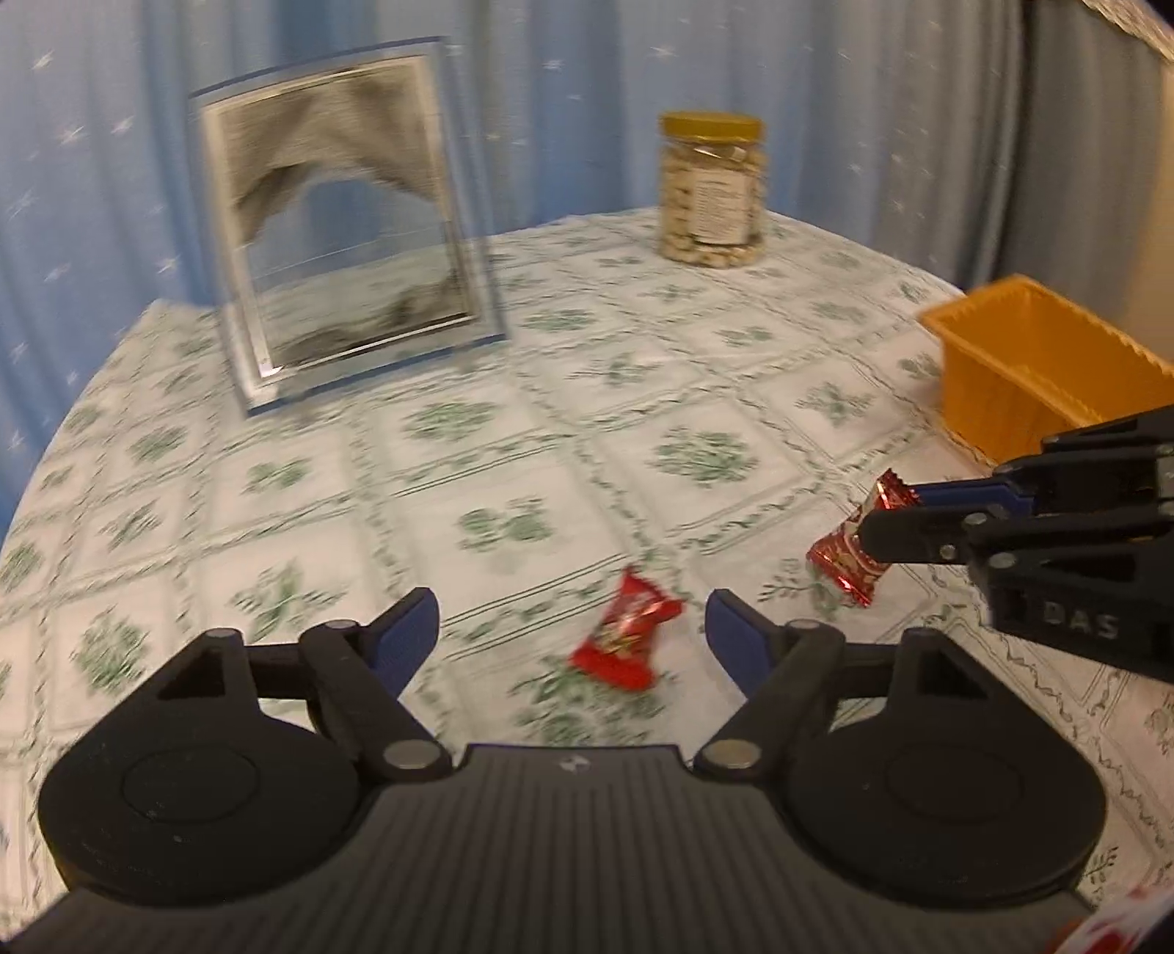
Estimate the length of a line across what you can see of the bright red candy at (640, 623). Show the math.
Real size ~ 3.7 cm
Opposite edges: (603, 683), (662, 590)
Size in the image = sqrt((662 - 603)**2 + (683 - 590)**2) = 110 px
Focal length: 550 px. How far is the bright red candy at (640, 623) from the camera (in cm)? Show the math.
Distance from the camera = focal length * real size / size in the image = 550 * 3.7 / 110 = 18.5 cm
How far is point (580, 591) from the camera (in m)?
0.202
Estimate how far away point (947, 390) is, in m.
0.255
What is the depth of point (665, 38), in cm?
54.0
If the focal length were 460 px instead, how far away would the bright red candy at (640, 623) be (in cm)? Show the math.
Distance from the camera = focal length * real size / size in the image = 460 * 3.7 / 110 = 15.5 cm
